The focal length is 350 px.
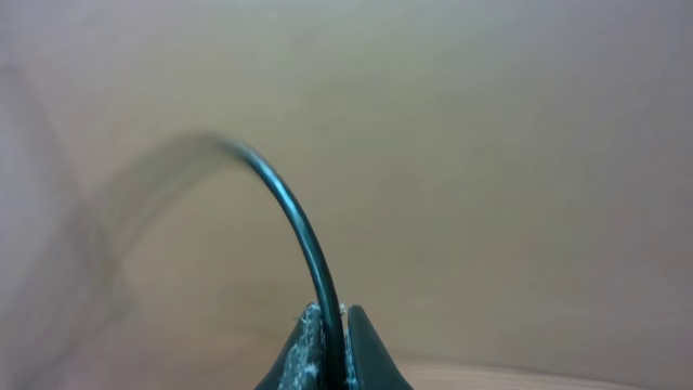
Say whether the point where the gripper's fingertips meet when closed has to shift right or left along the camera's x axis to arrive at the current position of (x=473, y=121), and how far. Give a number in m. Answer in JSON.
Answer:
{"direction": "right", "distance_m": 0.146}

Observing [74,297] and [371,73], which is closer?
[371,73]

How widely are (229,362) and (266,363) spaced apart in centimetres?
8.4

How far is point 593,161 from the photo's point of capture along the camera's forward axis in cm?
35.8

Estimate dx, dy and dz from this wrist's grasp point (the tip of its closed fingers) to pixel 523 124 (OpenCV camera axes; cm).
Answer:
(19.2, -10.8, 27.7)

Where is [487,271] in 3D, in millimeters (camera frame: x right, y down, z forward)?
(187, 101, 453)

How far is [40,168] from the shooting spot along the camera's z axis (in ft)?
2.576

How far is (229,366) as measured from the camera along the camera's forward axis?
26.23 inches

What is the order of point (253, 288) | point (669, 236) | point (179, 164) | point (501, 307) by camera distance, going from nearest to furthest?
1. point (669, 236)
2. point (501, 307)
3. point (179, 164)
4. point (253, 288)

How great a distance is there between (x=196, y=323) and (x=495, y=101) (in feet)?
2.475

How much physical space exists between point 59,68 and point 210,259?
0.452 meters

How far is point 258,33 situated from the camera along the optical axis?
45.8cm

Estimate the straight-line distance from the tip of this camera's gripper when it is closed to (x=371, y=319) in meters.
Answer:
0.505

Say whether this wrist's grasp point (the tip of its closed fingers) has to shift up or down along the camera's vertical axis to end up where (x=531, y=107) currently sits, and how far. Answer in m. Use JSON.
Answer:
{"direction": "up", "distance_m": 0.124}

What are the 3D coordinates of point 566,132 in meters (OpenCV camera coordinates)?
(0.229, -0.062, 0.358)

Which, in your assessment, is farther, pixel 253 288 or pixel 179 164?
pixel 253 288

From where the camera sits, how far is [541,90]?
0.353 m

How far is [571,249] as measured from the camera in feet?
1.314

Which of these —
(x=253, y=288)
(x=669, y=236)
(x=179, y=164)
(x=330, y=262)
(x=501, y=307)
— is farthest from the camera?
(x=253, y=288)

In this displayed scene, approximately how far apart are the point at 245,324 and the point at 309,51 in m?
0.545

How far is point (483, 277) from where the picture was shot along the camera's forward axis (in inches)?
18.10

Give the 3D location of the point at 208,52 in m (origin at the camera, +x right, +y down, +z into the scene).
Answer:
(-0.193, -0.201, 0.500)

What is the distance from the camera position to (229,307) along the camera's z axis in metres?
0.714

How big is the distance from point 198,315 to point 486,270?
620mm

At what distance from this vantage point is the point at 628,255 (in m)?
0.378

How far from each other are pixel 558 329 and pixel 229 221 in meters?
0.521
